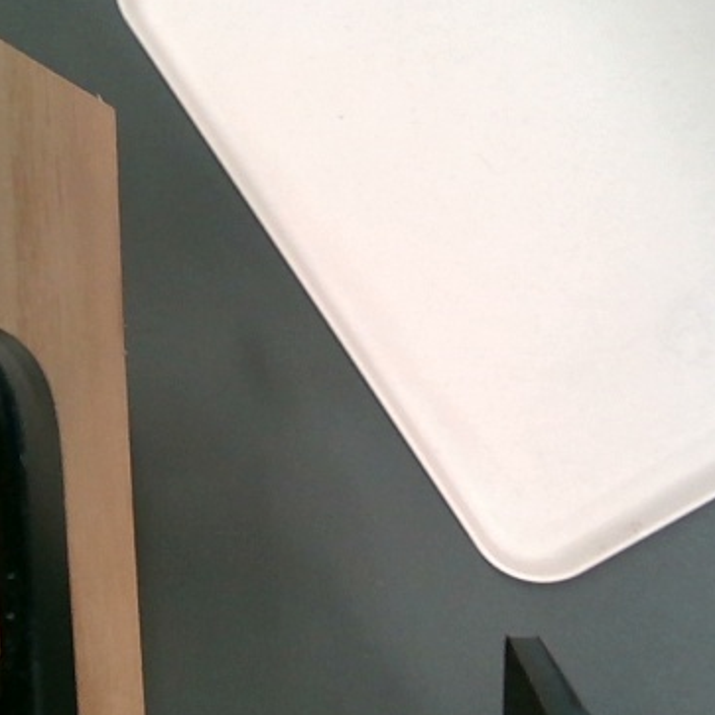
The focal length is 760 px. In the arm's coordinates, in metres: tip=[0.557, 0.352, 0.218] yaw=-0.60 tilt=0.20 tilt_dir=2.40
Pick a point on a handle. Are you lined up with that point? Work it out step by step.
Handle: at (18, 509)
Spot straight below the gripper: (397, 448)
Offset right in the image ≈ -0.029 m
Offset up in the image ≈ 0.039 m (as if seen from straight overhead; perspective puts the point's pixel below the landing spot)
Image right, in the arm's axes = (cos(yaw), sin(yaw)) = (cos(-0.60), sin(-0.60)) = (0.825, -0.565)
Image up, in the arm's axes = (-sin(yaw), cos(yaw)) = (0.565, 0.825)
Move = offset right × image right + offset up × image up = -0.029 × (0.825, -0.565) + 0.039 × (0.565, 0.825) = (-0.002, 0.049) m
Target = tip + move = (0.557, 0.352) + (-0.002, 0.049) = (0.555, 0.401) m
Distance to move = √((-0.002)² + 0.049²) = 0.049 m
Lined up (within 0.02 m)? 0.049 ≥ 0.02, so no
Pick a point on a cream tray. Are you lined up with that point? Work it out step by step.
Cream tray: at (546, 211)
Spot straight below the gripper: (397, 448)
Offset right in the image ≈ 0.072 m
Offset up in the image ≈ 0.115 m
Image right, in the arm's axes = (cos(yaw), sin(yaw)) = (cos(-0.60), sin(-0.60)) = (0.825, -0.565)
Image up, in the arm's axes = (-sin(yaw), cos(yaw)) = (0.565, 0.825)
Move = offset right × image right + offset up × image up = 0.072 × (0.825, -0.565) + 0.115 × (0.565, 0.825) = (0.124, 0.054) m
Target = tip + move = (0.557, 0.352) + (0.124, 0.054) = (0.681, 0.406) m
Distance to move = √(0.124² + 0.054²) = 0.135 m
Lined up (within 0.02 m)? 0.135 ≥ 0.02, so no
